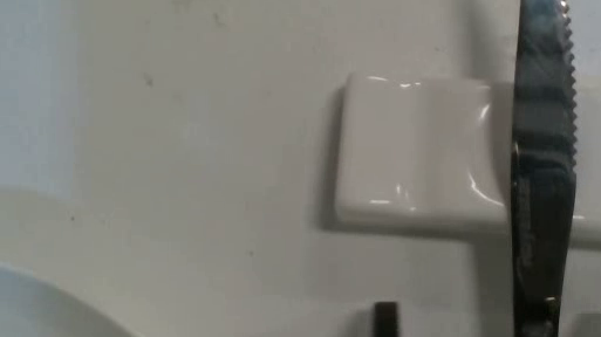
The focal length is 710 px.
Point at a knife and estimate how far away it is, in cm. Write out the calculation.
Location: (543, 160)
Opposite edges: (511, 192), (574, 192)
Span in the image = 574 - 511 = 63 px
True span ≈ 1.7 cm
Distance = focal length · true span / span in the image = 710 · 1.7 / 63 = 19.2 cm
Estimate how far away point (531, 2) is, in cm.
19.5
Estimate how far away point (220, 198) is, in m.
0.211
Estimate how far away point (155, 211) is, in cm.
21.0
